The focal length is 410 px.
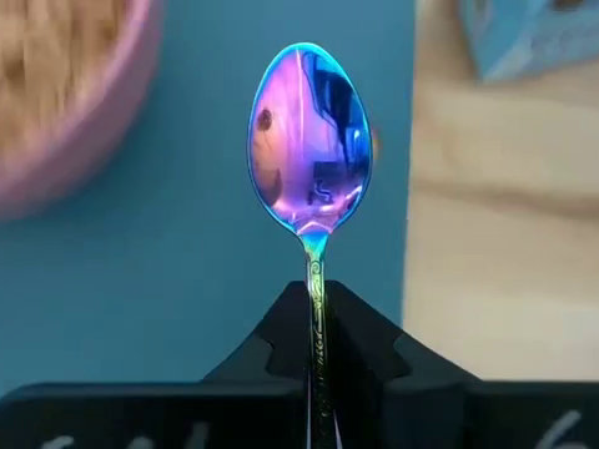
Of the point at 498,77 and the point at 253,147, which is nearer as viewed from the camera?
the point at 253,147

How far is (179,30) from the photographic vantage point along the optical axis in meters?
0.174

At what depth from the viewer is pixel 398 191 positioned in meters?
0.175

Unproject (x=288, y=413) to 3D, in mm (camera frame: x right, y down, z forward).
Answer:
(-1, 17, 35)

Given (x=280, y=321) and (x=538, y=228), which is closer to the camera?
(x=280, y=321)

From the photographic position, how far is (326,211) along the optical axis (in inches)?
4.16

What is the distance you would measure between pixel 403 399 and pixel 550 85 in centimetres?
19.1

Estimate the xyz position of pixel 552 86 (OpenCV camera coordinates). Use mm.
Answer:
(116, -63, 191)

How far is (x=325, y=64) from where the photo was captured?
10.9 centimetres

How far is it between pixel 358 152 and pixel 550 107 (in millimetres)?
133

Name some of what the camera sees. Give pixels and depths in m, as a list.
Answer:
- mat (197,251): 0.164 m
- spoon (311,144): 0.106 m

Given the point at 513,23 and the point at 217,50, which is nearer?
the point at 513,23

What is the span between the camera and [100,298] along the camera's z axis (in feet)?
0.517

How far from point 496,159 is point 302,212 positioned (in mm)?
120

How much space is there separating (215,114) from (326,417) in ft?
0.425

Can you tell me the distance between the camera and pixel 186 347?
0.159m

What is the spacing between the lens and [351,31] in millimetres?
182

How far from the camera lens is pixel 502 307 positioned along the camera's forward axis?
176 millimetres
